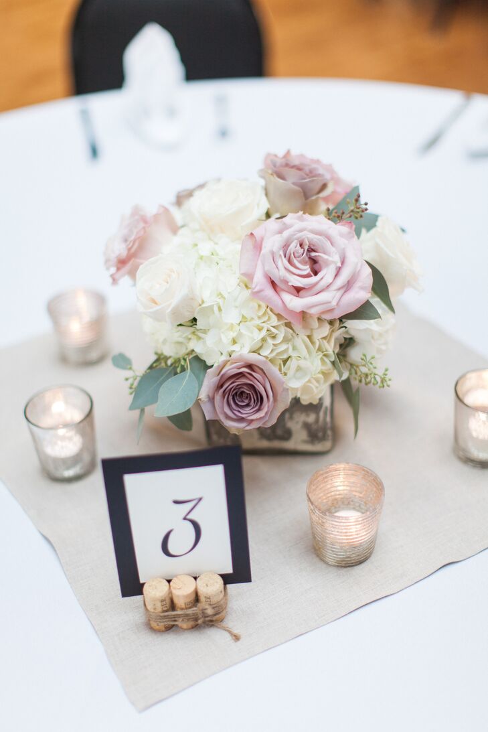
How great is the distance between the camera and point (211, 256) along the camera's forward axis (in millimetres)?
936

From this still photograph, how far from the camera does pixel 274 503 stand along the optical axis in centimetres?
98

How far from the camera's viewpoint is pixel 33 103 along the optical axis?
12.3ft

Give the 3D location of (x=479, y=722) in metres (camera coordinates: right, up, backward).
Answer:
(0.22, -0.33, -0.73)

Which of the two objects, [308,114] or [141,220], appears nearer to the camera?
[141,220]

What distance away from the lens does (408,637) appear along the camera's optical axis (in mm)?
812

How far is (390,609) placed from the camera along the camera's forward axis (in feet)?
2.76

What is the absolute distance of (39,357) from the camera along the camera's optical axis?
1269 mm

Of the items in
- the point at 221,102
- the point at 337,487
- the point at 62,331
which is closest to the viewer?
the point at 337,487

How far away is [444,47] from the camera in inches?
156

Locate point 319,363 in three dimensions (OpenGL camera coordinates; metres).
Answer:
(0.09, 0.00, -0.89)

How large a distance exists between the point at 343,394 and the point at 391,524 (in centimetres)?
24

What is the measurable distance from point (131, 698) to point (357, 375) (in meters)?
0.45

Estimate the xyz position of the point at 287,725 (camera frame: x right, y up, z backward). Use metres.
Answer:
(0.04, -0.34, -0.73)

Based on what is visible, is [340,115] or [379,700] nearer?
[379,700]

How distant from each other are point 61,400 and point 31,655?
361 millimetres

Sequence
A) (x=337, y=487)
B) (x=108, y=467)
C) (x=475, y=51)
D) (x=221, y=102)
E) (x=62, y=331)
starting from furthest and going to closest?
1. (x=475, y=51)
2. (x=221, y=102)
3. (x=62, y=331)
4. (x=337, y=487)
5. (x=108, y=467)

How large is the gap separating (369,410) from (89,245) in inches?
27.3

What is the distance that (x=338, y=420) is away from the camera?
1098mm

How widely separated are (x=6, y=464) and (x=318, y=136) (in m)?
1.03

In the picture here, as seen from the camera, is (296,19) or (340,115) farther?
(296,19)

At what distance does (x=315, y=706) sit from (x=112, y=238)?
1.97 feet

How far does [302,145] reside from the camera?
5.54 ft
